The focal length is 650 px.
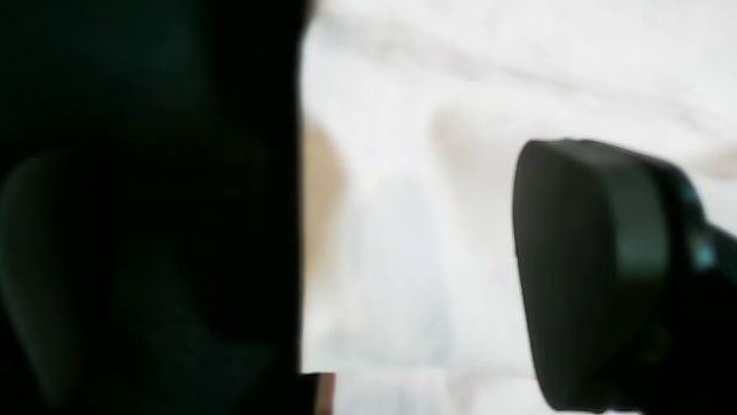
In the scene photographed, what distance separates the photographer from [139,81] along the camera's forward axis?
0.16 m

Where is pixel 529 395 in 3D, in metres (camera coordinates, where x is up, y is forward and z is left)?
(-0.051, 0.176, -0.043)

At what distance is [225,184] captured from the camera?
16.8cm

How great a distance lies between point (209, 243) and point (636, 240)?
12.5 centimetres

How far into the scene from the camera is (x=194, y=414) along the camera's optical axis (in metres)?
0.18

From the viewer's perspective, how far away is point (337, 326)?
155mm

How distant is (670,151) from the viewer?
0.17 metres

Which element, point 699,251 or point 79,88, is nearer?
point 699,251

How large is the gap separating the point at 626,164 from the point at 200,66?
117mm

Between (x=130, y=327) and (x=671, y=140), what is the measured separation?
0.15m

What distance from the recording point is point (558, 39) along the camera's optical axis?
158mm

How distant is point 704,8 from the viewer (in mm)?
161

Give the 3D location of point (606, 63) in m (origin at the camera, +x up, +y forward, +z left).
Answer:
(0.035, 0.161, -0.058)

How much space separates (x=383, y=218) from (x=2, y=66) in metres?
0.10

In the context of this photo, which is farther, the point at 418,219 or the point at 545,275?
the point at 418,219

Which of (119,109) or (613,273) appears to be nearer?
(613,273)

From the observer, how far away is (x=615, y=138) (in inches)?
6.52

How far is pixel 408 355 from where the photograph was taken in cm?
16.2

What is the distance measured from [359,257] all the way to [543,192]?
73 millimetres

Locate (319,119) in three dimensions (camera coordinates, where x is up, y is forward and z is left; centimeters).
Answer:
(2.1, 15.0, 1.2)

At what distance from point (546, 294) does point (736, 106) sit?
0.11 metres
